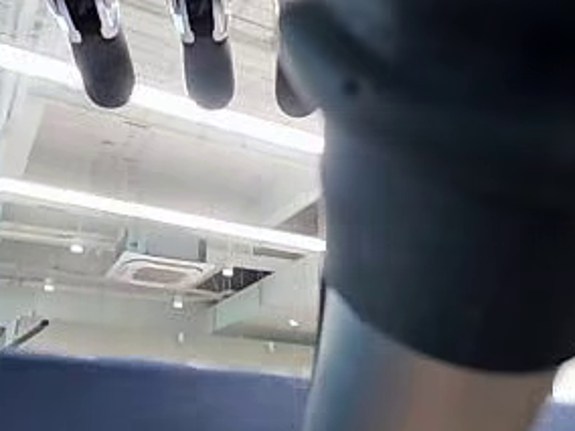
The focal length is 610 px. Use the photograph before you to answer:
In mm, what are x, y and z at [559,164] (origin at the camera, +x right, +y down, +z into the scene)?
(23, -4, 52)

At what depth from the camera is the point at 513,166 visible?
0.171 ft

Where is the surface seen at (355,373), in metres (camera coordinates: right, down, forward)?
(0.008, 0.018, 0.069)

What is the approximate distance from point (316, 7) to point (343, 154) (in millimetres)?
14

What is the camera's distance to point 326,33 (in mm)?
56

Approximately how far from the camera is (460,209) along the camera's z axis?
0.056 metres

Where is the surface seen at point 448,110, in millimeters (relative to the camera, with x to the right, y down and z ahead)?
(14, -9, 51)

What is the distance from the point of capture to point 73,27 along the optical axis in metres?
0.154

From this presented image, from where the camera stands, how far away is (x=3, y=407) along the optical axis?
99mm

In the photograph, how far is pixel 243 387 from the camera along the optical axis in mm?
116

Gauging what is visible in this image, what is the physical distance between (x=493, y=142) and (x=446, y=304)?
0.018 m

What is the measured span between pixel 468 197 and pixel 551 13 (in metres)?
0.016

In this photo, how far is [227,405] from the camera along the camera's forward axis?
0.112 m

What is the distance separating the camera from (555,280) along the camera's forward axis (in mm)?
59

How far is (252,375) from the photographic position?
0.388 ft
